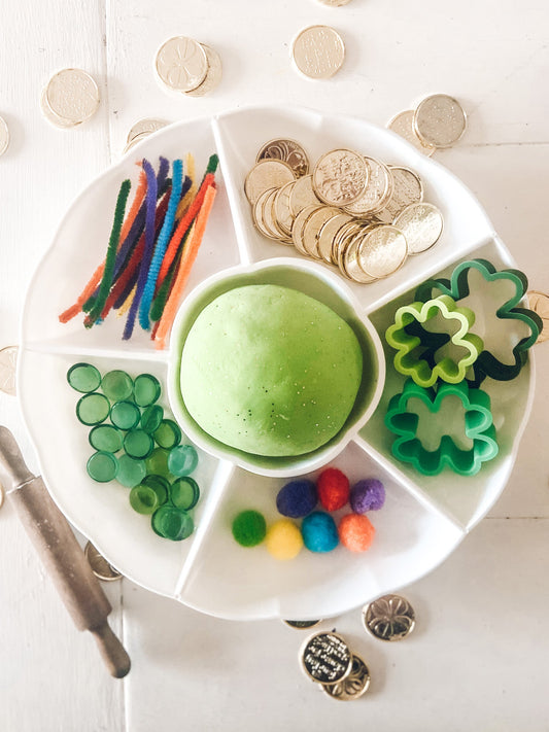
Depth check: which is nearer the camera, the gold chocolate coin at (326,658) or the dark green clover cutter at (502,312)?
the dark green clover cutter
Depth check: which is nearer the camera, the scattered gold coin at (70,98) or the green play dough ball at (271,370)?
the green play dough ball
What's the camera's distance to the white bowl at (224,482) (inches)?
23.4 in
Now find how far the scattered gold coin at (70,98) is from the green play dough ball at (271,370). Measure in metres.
0.248 m
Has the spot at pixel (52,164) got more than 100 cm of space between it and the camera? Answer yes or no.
no
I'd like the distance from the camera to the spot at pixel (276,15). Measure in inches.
26.0 in
